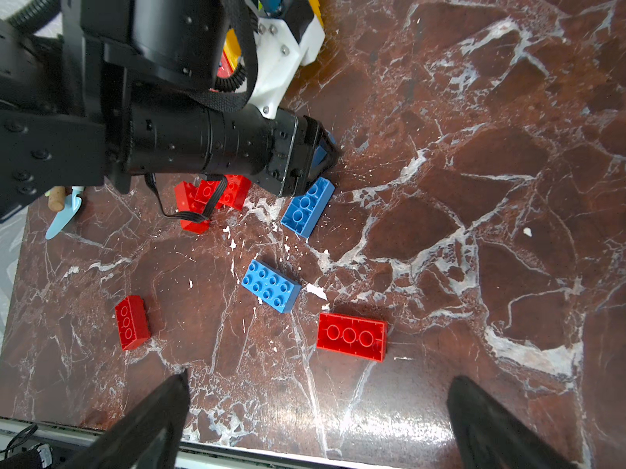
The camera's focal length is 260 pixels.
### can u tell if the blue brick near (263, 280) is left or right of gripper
left

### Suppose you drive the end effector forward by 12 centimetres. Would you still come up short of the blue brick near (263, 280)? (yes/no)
yes

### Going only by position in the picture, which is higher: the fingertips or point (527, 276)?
point (527, 276)

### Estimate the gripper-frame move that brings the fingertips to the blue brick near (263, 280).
6.1 centimetres to the left; 8.9 centimetres down; 18.5 centimetres forward

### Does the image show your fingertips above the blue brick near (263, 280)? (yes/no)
no

